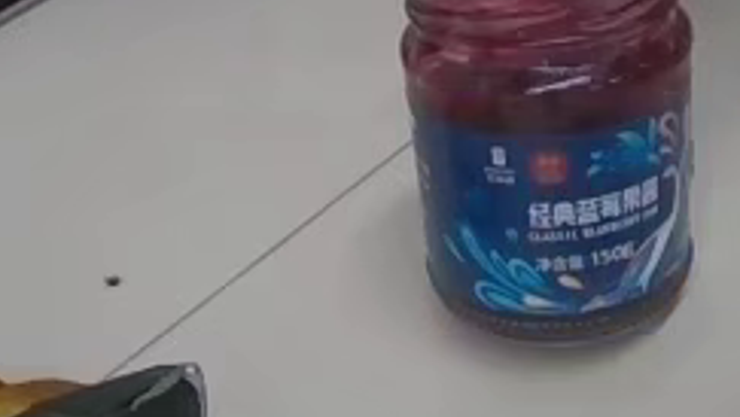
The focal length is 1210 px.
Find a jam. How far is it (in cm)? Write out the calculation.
Pixel: (549, 80)
Endpoints: (413, 120), (690, 116)
Span in pixels = sqrt((690 - 413)^2 + (120 - 116)^2) = 277 px
Real span ≈ 5.3 cm
Depth = focal length * real span / span in pixels = 1210 * 5.3 / 277 = 23.2 cm
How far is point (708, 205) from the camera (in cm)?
29.3
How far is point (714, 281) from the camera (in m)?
0.273
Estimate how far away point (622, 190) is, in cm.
22.8
